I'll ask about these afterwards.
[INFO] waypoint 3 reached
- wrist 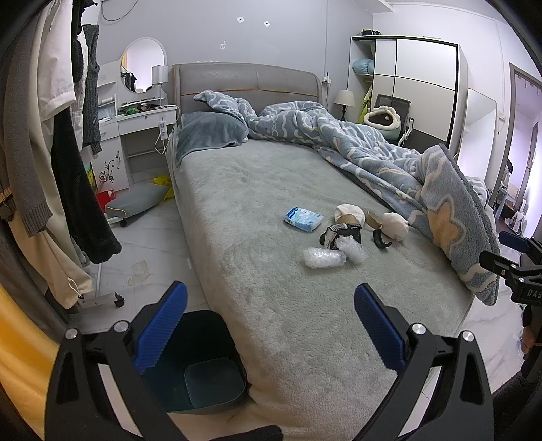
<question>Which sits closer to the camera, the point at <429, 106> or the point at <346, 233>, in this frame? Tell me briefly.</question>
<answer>That would be the point at <346, 233>.</answer>
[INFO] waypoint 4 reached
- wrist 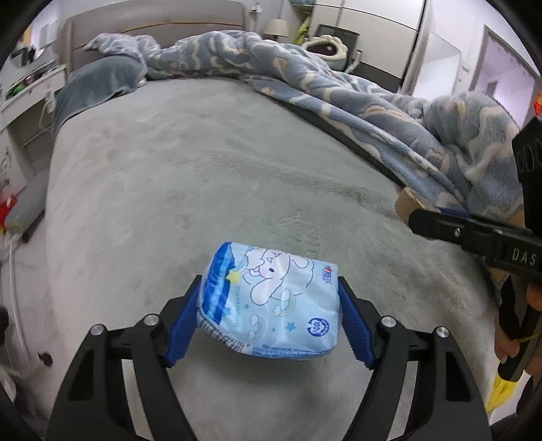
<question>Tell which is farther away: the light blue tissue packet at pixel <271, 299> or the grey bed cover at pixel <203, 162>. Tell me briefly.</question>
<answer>The grey bed cover, it's more distant.</answer>
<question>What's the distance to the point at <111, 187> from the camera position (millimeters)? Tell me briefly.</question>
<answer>Maybe 198 millimetres.</answer>
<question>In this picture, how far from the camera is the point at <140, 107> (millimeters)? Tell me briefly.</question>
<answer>Around 376 millimetres.</answer>
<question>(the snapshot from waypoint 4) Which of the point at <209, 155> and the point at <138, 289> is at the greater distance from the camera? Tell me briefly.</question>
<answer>Probably the point at <209, 155>.</answer>
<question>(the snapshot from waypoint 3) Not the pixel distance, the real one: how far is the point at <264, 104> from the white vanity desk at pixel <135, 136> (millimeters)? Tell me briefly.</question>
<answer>Straight line: 1194 millimetres.</answer>
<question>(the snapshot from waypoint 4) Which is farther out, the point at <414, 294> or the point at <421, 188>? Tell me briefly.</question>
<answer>Probably the point at <421, 188>.</answer>
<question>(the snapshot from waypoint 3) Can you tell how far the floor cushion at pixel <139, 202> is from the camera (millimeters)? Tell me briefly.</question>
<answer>I'd estimate 1194 millimetres.</answer>
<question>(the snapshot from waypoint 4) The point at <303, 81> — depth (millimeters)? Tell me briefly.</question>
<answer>397 millimetres, roughly.</answer>
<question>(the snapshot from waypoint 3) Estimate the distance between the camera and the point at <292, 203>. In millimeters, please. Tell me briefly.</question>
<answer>About 529 millimetres.</answer>
